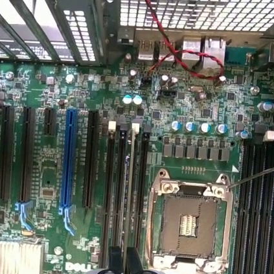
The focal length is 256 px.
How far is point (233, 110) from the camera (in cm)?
23.5
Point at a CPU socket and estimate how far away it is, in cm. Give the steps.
Pixel: (188, 220)
Opposite edges: (147, 223), (230, 230)
Size in pixels = sqrt((230 - 147)**2 + (230 - 223)**2) = 83 px
Physical size ~ 7.8 cm
Depth = focal length * physical size / size in pixels = 256 * 7.8 / 83 = 24.1 cm
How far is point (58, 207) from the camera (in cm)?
24.7
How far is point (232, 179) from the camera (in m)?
0.236
